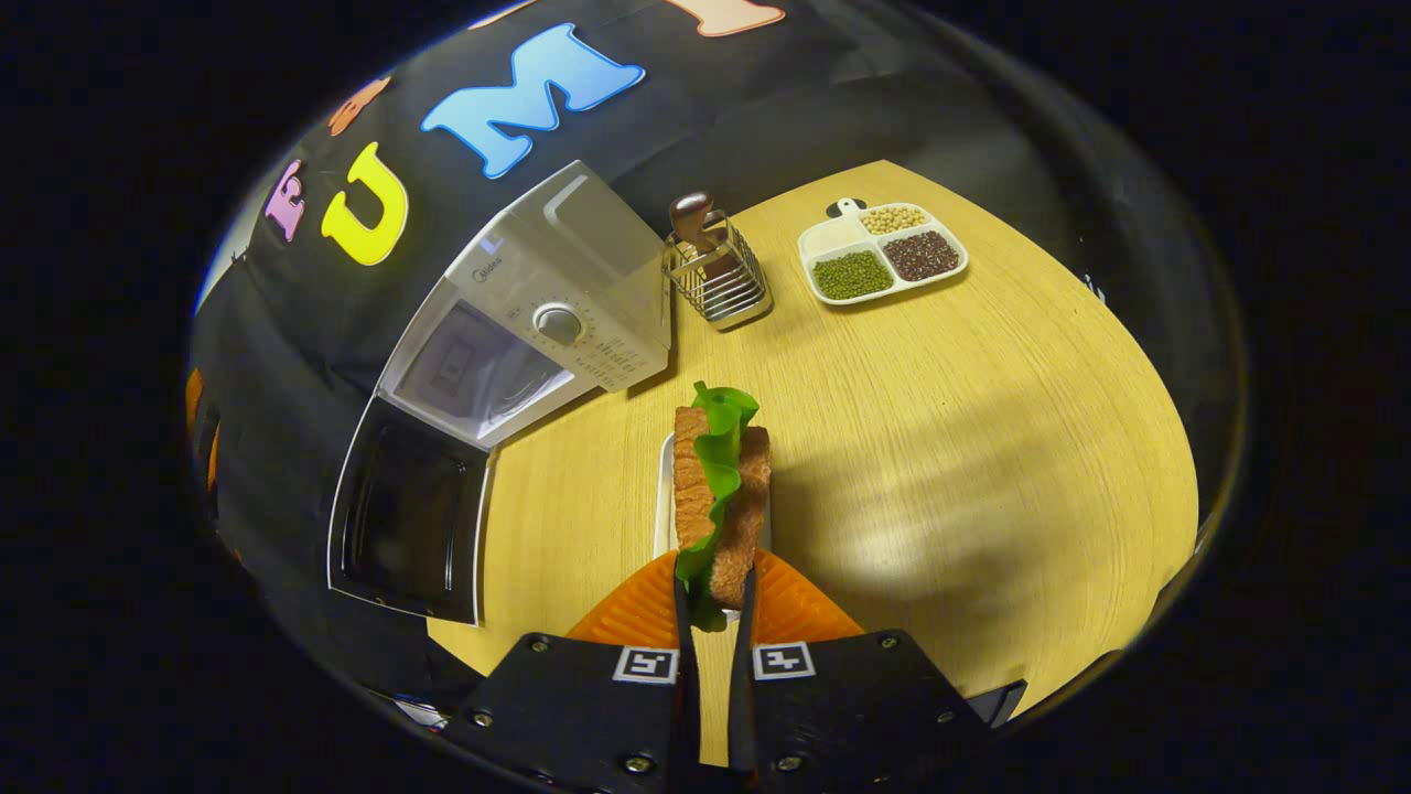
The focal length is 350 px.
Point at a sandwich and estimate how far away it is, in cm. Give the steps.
Pixel: (722, 448)
Opposite edges: (674, 505), (765, 508)
Span in pixels = √((765 - 674)² + (508 - 505)²) = 91 px
Actual span ≈ 3.2 cm
Distance from the camera = focal length × actual span / span in pixels = 350 × 3.2 / 91 = 12.3 cm
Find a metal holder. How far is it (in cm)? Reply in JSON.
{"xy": [732, 296], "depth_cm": 32.2}
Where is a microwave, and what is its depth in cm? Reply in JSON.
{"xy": [541, 321], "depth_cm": 27.4}
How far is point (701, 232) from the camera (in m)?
0.221
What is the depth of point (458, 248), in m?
0.482
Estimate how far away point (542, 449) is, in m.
0.449
